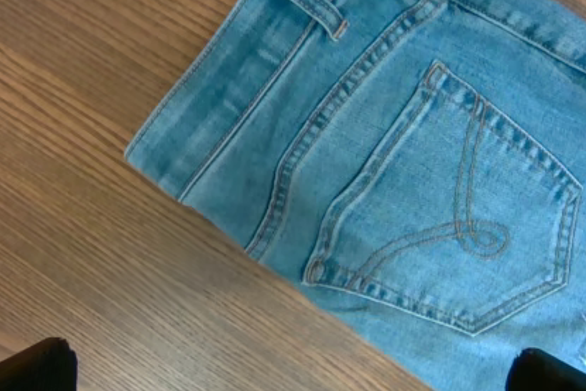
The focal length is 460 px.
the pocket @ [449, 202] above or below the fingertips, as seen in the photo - above
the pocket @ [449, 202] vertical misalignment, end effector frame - 5 cm down
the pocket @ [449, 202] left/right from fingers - 10 cm right
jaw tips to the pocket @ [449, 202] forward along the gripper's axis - 19 cm
